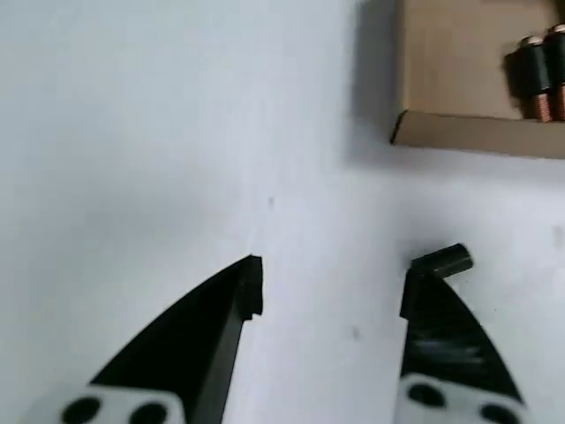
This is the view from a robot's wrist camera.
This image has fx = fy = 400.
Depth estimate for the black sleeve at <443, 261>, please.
260 millimetres.
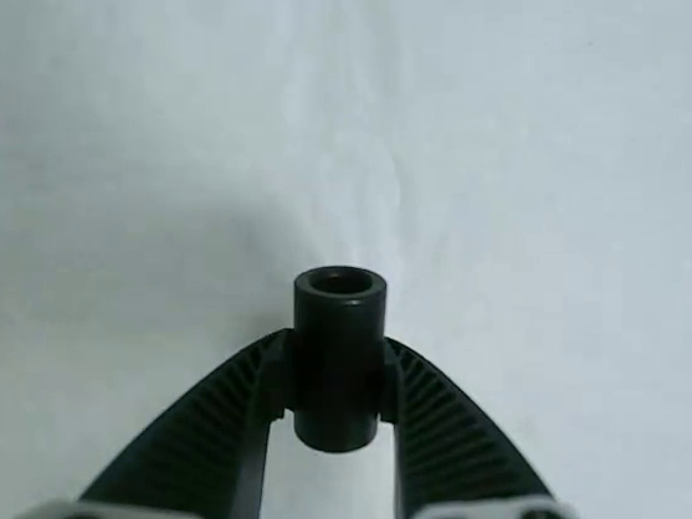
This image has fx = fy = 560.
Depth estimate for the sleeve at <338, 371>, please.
124 millimetres.
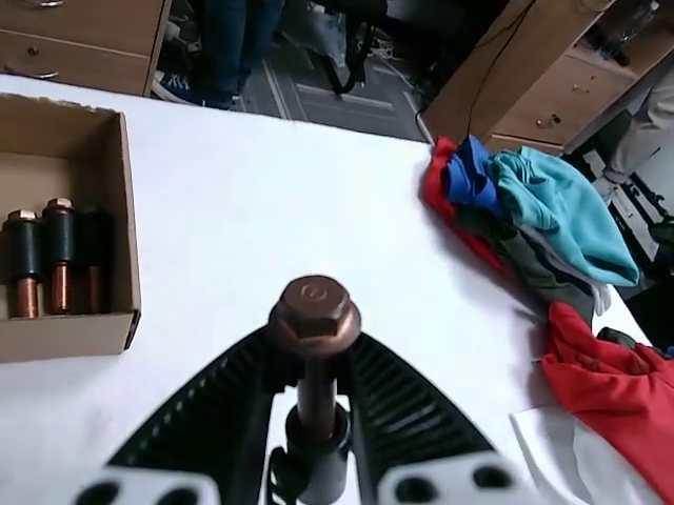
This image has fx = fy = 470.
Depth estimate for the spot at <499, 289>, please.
512 millimetres.
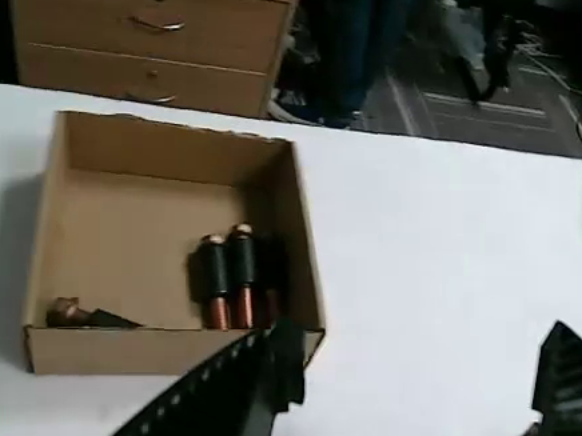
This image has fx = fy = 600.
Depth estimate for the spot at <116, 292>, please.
387 millimetres.
